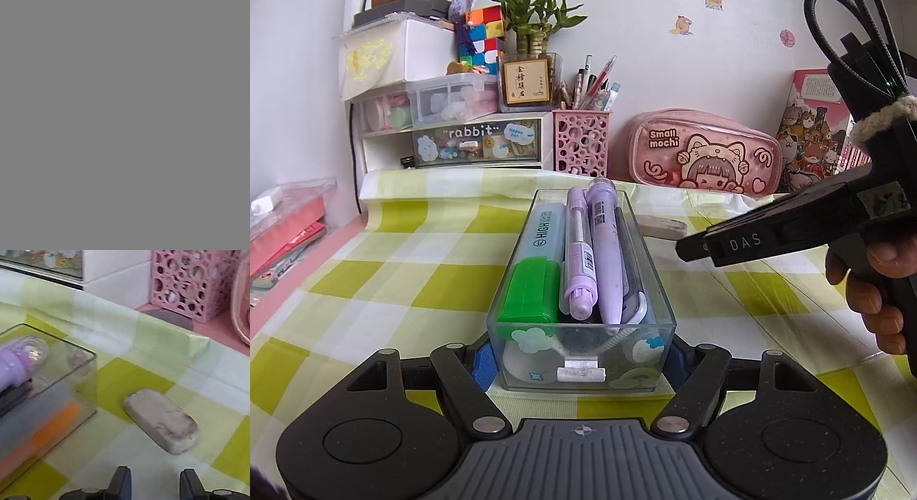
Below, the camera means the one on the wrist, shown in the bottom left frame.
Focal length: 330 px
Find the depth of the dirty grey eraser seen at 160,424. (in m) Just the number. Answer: 0.195
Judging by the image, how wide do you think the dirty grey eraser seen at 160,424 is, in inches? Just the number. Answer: 1.0
